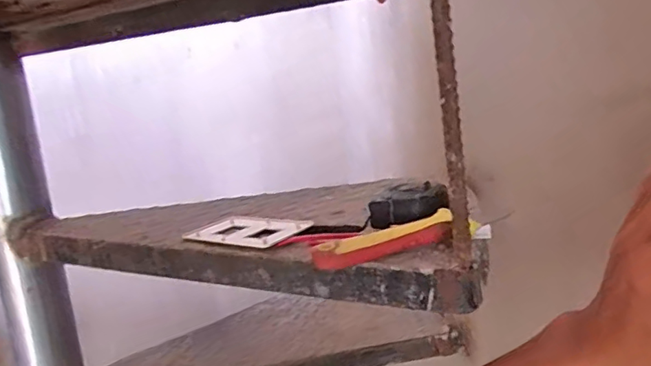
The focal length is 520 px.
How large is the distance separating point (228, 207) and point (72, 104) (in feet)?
2.730

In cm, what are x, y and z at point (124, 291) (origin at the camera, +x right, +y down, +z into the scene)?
(-51.6, 27.9, 133.6)

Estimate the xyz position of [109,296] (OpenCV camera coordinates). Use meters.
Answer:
(-0.555, 0.290, 1.333)

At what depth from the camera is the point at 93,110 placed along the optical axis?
4.230 ft

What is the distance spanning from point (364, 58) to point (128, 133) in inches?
24.46

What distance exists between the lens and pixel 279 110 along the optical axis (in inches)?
51.10

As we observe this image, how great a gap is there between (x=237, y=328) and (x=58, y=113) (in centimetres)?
79.7

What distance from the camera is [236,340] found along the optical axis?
0.777 meters

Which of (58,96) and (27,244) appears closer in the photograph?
(27,244)

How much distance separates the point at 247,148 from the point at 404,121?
412mm

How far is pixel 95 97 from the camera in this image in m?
1.263

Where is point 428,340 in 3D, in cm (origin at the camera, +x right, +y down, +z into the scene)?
(14.4, 22.1, 72.9)

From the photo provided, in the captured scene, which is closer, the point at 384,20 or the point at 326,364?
the point at 326,364

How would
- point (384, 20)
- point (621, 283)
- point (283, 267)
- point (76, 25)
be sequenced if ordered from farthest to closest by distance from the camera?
point (384, 20)
point (76, 25)
point (283, 267)
point (621, 283)

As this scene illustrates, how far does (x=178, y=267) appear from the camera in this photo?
1.620 ft

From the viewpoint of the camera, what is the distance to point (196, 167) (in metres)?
1.373

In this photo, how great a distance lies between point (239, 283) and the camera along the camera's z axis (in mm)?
462

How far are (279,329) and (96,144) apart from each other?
30.49 inches

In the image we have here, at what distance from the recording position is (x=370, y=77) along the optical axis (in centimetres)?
118.0

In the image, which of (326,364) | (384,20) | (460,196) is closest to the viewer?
(460,196)

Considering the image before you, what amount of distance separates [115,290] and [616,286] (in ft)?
4.174

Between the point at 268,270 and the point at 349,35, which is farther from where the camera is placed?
the point at 349,35

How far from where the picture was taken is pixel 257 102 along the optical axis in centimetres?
129.0
